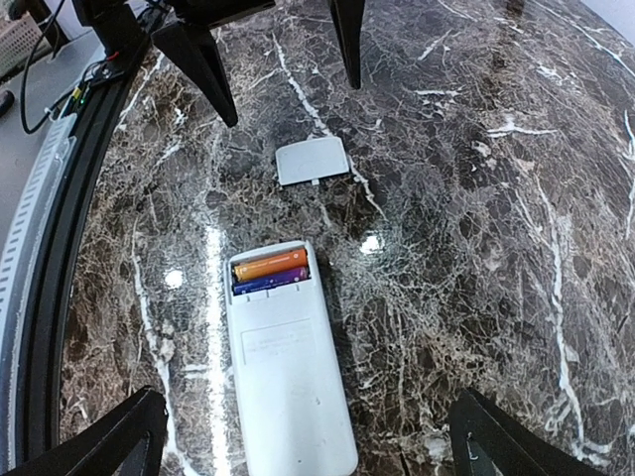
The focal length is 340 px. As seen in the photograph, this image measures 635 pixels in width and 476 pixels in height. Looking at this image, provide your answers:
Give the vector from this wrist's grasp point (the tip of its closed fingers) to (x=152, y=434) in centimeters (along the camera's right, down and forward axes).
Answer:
(-4.6, 0.6, -1.2)

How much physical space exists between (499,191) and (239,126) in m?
0.210

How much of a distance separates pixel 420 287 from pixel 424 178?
78 millimetres

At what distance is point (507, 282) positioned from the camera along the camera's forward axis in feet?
0.583

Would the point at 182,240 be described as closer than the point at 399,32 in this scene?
Yes

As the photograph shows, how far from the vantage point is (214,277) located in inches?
8.25

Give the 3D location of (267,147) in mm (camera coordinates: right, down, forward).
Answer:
(-32, -71, 255)

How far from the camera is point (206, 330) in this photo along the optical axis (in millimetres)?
194

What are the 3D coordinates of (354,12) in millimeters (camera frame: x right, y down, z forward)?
(26, -126, 159)

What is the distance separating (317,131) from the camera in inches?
10.07

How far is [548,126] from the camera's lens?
0.227m

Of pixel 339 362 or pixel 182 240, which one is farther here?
pixel 182 240

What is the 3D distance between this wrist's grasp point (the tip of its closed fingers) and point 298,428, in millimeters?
63

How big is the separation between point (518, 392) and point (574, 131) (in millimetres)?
223

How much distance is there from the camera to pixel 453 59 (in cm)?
28.1

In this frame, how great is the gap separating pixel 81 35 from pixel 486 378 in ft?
2.816

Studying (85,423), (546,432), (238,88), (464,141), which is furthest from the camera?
(238,88)

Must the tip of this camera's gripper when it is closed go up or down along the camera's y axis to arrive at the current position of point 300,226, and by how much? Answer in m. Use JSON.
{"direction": "up", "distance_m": 0.060}

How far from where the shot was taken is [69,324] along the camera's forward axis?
0.209 m

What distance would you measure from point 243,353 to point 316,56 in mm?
286

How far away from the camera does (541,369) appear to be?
0.150 metres

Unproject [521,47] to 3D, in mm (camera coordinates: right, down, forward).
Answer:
(236, -212, 284)

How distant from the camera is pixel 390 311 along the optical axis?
18.2 cm

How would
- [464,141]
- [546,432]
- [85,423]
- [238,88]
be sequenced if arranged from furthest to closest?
1. [238,88]
2. [464,141]
3. [85,423]
4. [546,432]

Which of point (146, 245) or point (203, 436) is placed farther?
point (146, 245)

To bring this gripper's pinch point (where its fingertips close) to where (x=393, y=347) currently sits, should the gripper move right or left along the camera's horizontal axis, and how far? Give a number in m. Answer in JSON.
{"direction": "right", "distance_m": 0.045}

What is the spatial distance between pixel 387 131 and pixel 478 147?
71 millimetres
